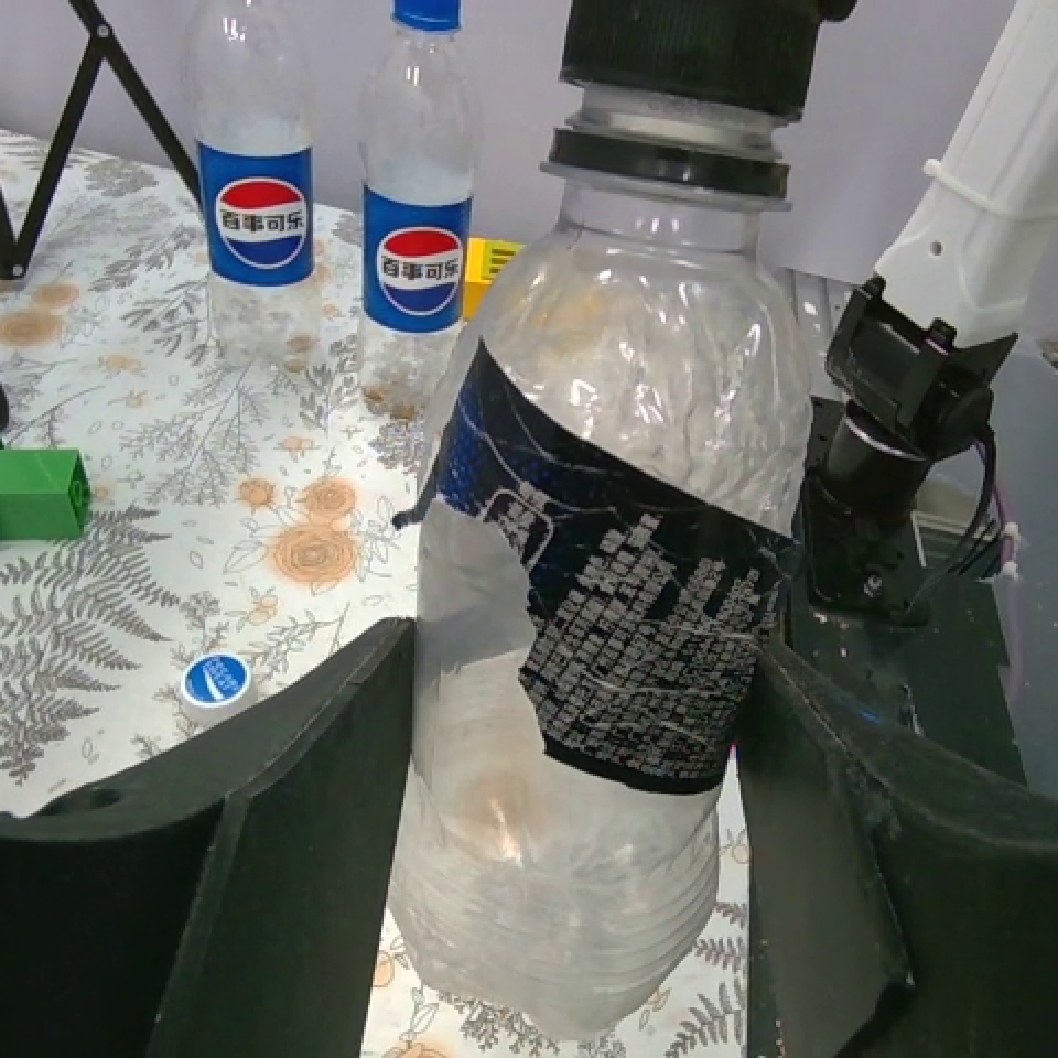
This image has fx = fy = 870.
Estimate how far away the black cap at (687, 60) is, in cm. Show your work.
Actual size ~ 2.8 cm
Edges: (563, 60), (812, 60)
Apparent size = 812 - 563 = 249 px
Depth = focal length * actual size / apparent size = 870 * 2.8 / 249 = 9.8 cm
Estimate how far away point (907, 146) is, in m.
0.683
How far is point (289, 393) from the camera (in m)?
0.536
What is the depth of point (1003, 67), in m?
0.356
